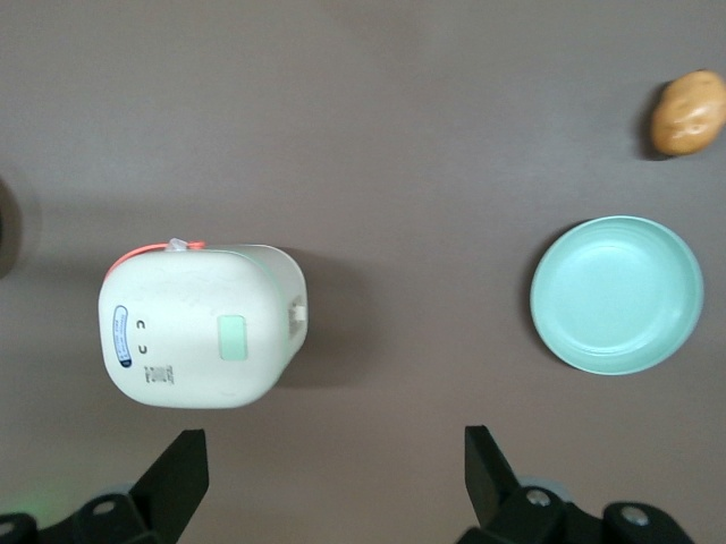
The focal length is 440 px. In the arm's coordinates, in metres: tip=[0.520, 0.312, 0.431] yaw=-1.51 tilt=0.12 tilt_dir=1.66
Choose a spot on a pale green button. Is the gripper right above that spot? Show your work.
Pale green button: at (230, 325)
Spot straight below the gripper: (400, 270)
Gap right in the picture ≈ -0.150 m
Gap up in the picture ≈ -0.028 m
Picture right, in the arm's axes = (cos(yaw), sin(yaw)) = (cos(-1.51), sin(-1.51)) = (0.061, -0.998)
Picture up, in the arm's axes = (-sin(yaw), cos(yaw)) = (0.998, 0.061)
Move = gap right × picture right + gap up × picture up = -0.150 × (0.061, -0.998) + (-0.028) × (0.998, 0.061) = (-0.037, 0.148) m
Goal = tip + move = (0.520, 0.312) + (-0.037, 0.148) = (0.483, 0.460) m
Length of the move = √((-0.037)² + 0.148²) = 0.153 m
Lined up (within 0.02 m)? 0.153 ≥ 0.02, so no
